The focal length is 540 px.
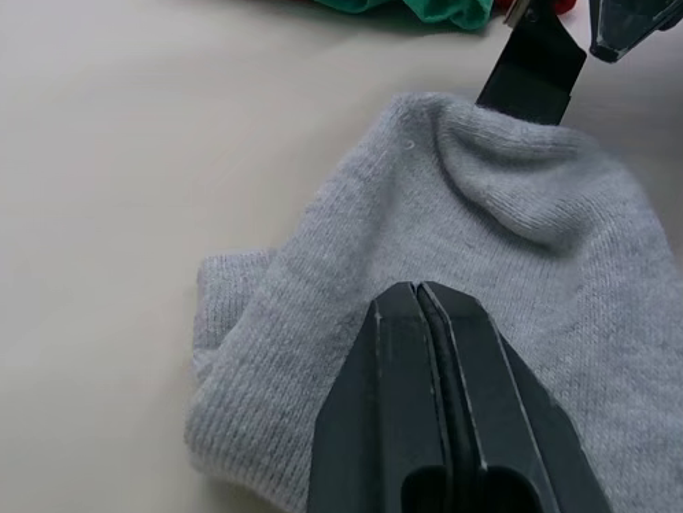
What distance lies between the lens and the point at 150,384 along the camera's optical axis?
0.360 feet

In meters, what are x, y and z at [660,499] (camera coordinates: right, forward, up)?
(0.045, 0.073, -0.034)

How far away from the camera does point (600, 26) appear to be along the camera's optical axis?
0.373ft

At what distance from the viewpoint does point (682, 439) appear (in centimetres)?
8.0

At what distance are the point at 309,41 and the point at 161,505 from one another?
8.87 inches

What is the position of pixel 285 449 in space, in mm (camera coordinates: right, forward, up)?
(-8, 79, -28)

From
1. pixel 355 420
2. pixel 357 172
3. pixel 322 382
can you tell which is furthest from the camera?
pixel 357 172

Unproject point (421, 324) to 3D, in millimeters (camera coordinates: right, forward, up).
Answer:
(11, 73, -9)

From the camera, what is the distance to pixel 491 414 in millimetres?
60

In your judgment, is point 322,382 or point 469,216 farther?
point 469,216

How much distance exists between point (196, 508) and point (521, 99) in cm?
15.2

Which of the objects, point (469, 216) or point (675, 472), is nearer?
point (675, 472)

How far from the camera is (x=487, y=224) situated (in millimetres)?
130

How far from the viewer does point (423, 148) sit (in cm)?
13.8

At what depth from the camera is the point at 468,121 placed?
139 mm

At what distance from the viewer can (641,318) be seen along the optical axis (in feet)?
0.321

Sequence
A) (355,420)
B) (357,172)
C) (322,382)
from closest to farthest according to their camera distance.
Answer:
(355,420) → (322,382) → (357,172)

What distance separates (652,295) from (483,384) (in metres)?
0.059

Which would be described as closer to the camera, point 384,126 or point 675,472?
point 675,472

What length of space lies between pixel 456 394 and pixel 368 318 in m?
0.017

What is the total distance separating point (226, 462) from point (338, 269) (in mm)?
37

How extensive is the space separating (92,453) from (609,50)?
0.440 feet

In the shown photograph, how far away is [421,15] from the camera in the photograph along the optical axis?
0.844 ft
